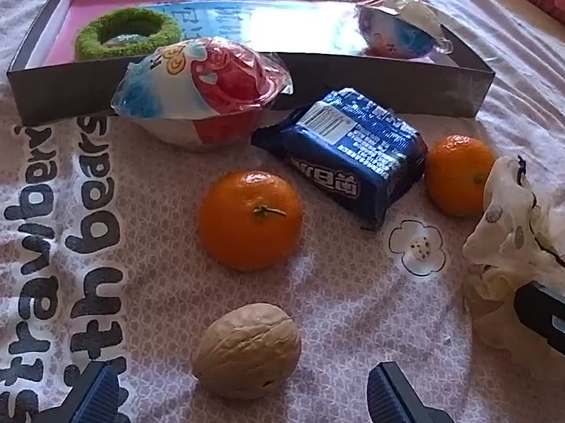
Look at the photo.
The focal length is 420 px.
### Suppose a haze effect is added that grows stronger toward the top of the picture; which of the walnut or the wrapped ball looks hazier?
a: the walnut b: the wrapped ball
b

### If I crop a thin strip at a time from the left side, which of the wrapped ball or the walnut stays in the picture longer?
a: the walnut b: the wrapped ball
b

### Turn this picture upside down. Is the walnut then on the right or left of the wrapped ball?
a: left b: right
b

### Which way should a virtual pan shift the view, left or right, so that the dark box located at (391, 90) drifts toward the centre?
a: right b: left
a

### Which way should a virtual pan shift the view, left or right, so that the dark box located at (391, 90) drifts toward the edge?
a: right b: left
b

### If a depth cutoff kept only the closer of the blue packet located at (350, 151) and the walnut, would the blue packet located at (350, 151) be cut out?
a: yes b: no
a

